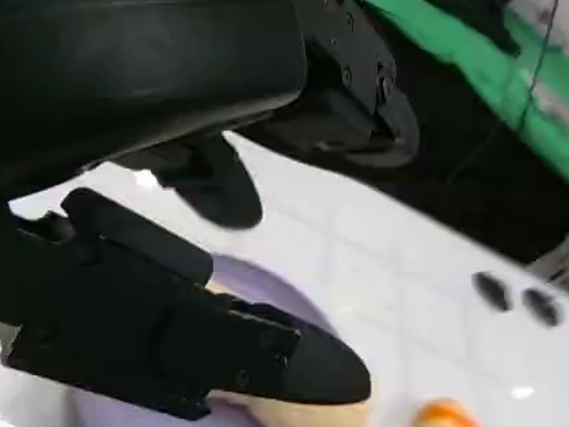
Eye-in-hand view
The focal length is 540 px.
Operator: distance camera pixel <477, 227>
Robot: 960 millimeters.
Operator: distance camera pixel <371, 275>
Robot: 521 millimeters.
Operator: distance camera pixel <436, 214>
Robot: 968 millimeters.
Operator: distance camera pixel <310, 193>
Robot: 575 millimeters.
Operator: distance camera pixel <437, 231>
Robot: 645 millimeters.
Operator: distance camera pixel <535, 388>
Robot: 514 millimeters.
